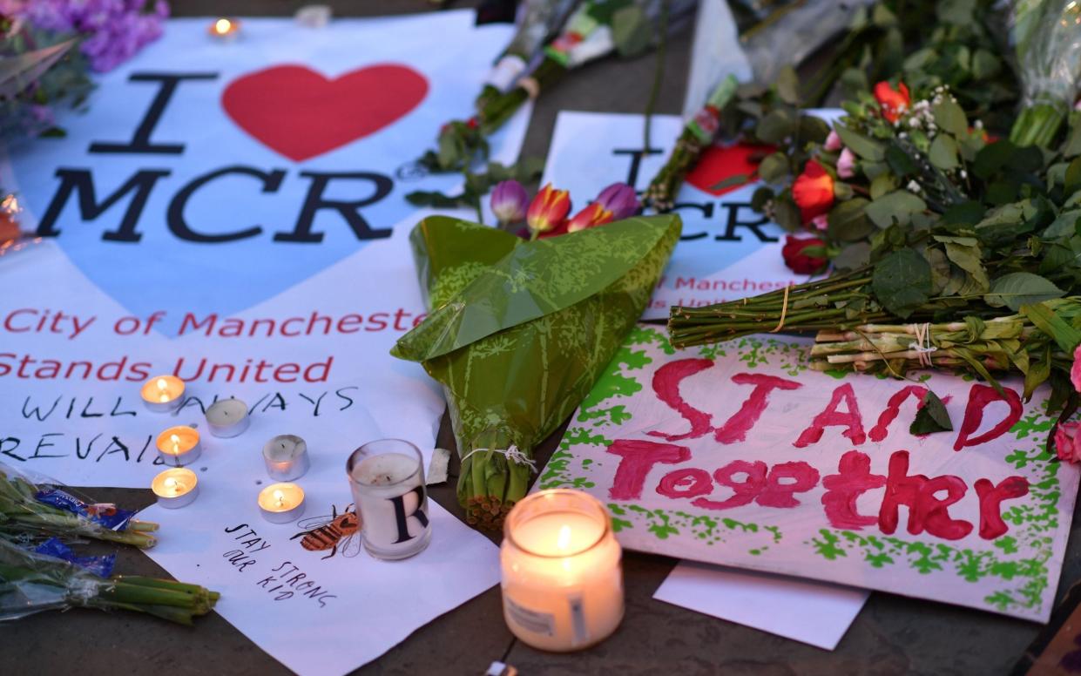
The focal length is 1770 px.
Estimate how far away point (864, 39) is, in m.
1.867
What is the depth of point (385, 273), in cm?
161.1
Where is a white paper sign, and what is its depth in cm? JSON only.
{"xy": [314, 568], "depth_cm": 128.6}
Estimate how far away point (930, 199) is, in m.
1.523
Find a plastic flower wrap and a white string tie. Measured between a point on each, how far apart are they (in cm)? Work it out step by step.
Plastic flower wrap: pixel (523, 334), depth: about 137.3 cm
White string tie: pixel (508, 456), depth: about 131.7 cm
Difference across the image: about 9.1 cm
Depth difference = 137.3 - 131.7 = 5.6 cm
Distance = sqrt(difference across the image^2 + depth difference^2) = sqrt(9.1^2 + 5.6^2) = 10.7 cm
